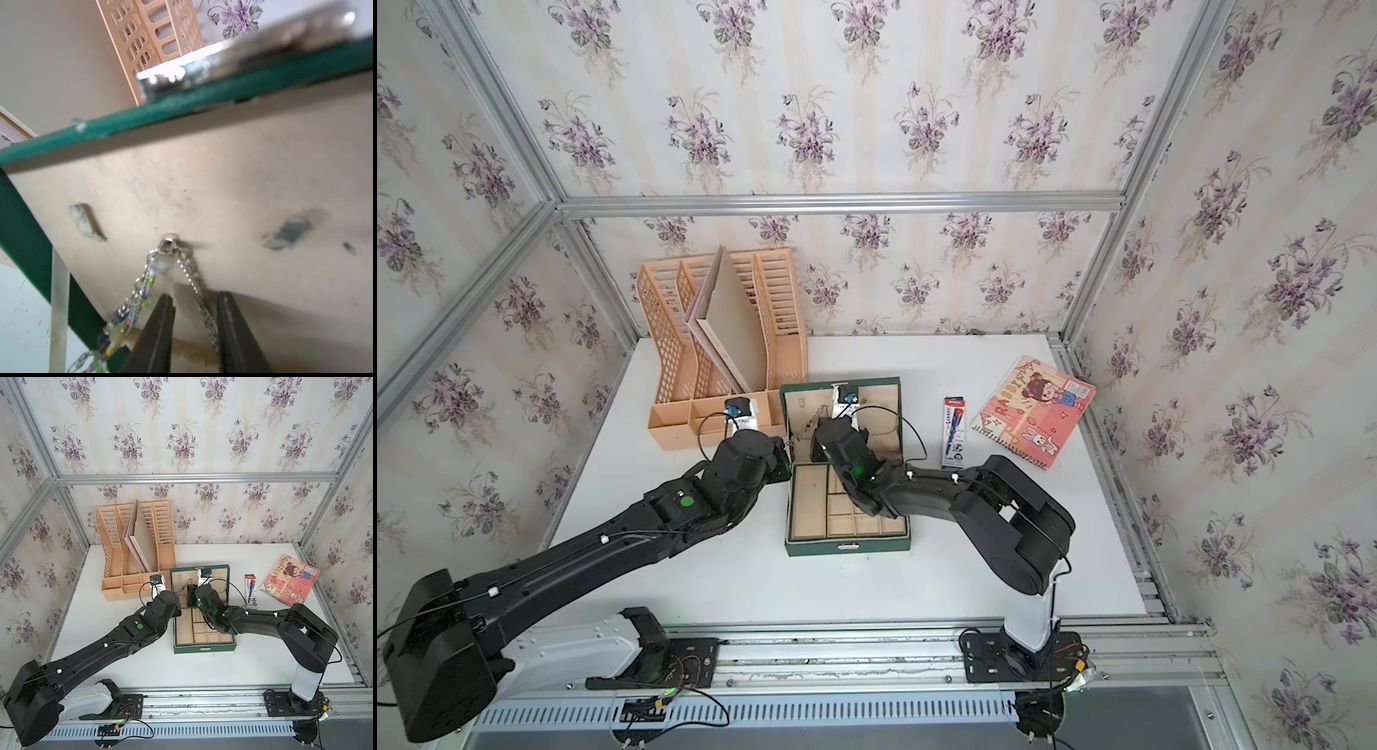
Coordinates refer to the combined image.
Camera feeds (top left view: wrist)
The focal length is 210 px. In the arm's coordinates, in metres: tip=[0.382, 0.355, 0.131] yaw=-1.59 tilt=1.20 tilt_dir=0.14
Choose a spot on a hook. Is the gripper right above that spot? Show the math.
Hook: pixel (169, 242)
Spot straight below the gripper: (192, 304)
Offset right in the picture: about 0.001 m
Offset up in the picture: about 0.015 m
Picture right, in the arm's axes = (cos(yaw), sin(yaw)) = (cos(-1.59), sin(-1.59)) = (-0.019, -1.000)
Picture up, in the arm's axes = (-sin(yaw), cos(yaw)) = (1.000, -0.019)
Move = offset right * picture right + offset up * picture up = 0.001 * (-0.019, -1.000) + 0.015 * (1.000, -0.019) = (0.015, -0.001) m
Goal = tip + move = (0.382, 0.355) + (0.015, -0.001) = (0.397, 0.354) m
Distance to move = sqrt(0.015^2 + (-0.001)^2) = 0.015 m
Lined up (within 0.02 m)? 0.015 < 0.02, so yes
